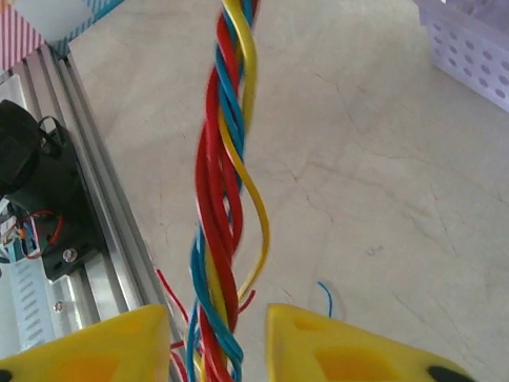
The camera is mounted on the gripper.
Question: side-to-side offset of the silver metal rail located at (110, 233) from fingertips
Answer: Approximately 10.2 centimeters to the left.

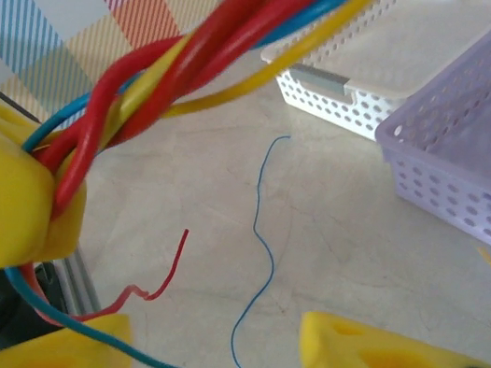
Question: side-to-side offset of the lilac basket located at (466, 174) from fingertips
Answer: Approximately 16.9 centimeters to the right.

